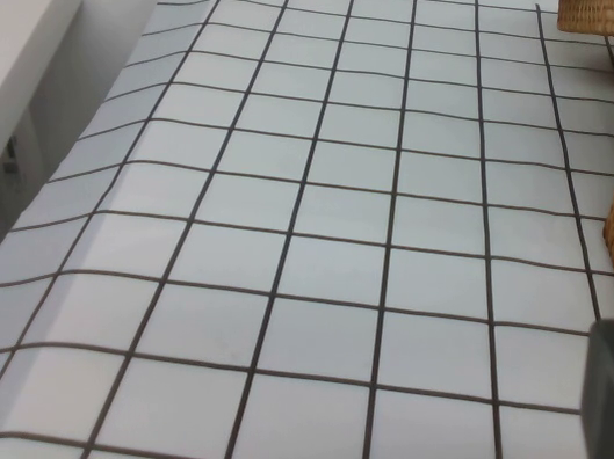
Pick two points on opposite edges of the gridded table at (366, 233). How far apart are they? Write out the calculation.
Physical size ≈ 34.3 cm
Endpoints: (28, 209), (606, 251)
Size in pixels = √((606 - 28)² + (251 - 209)²) = 580 px
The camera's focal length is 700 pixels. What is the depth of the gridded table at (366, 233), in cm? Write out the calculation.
Distance = focal length · physical size / size in pixels = 700 · 34.3 / 580 = 41.4 cm
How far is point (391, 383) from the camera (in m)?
0.34
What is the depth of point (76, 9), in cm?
64.8
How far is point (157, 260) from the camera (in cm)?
38.0
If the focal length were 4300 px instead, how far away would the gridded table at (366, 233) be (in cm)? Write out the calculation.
Distance = focal length · physical size / size in pixels = 4300 · 34.3 / 580 = 254.3 cm
